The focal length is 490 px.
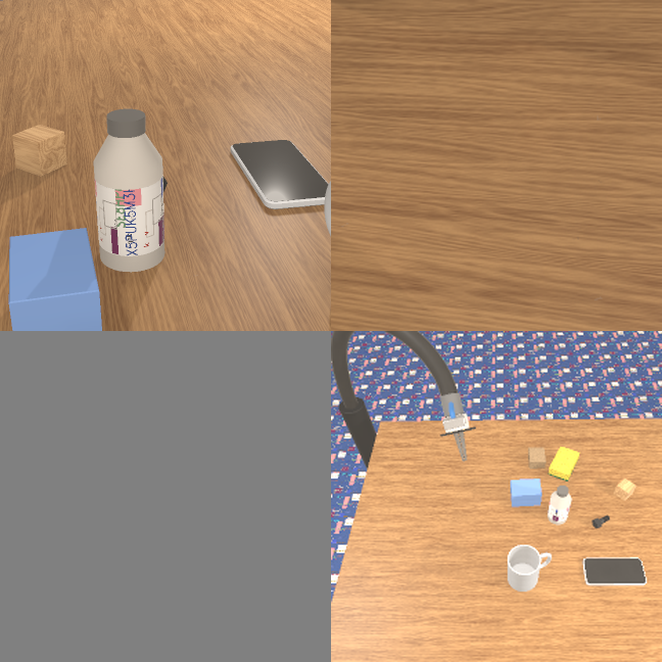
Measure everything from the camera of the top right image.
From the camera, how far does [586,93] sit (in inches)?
11.34

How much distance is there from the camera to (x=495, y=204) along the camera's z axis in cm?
25.1

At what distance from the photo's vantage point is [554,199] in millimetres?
250

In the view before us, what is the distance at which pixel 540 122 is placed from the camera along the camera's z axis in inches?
10.97

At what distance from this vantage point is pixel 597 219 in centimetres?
24.2

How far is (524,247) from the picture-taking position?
0.775 feet

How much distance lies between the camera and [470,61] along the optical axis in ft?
1.014

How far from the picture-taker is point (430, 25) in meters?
0.330

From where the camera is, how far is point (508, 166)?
263mm
